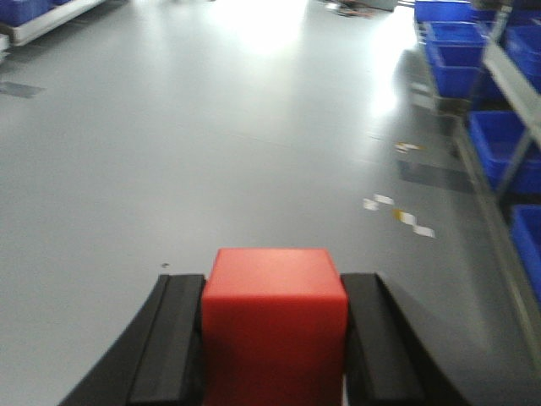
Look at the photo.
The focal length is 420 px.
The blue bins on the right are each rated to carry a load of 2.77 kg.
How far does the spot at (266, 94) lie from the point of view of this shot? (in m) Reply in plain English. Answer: Relative to the camera, the spot at (266, 94) sits at a depth of 2.52 m.
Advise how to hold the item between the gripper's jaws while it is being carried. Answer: Grip it firmly by opposite sides.
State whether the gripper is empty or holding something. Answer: The gripper is holding something between its jaws.
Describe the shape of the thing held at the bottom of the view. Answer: It is a block shaped like a cube.
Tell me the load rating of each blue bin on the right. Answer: Each blue bin on the right is rated for 2.77 kg.
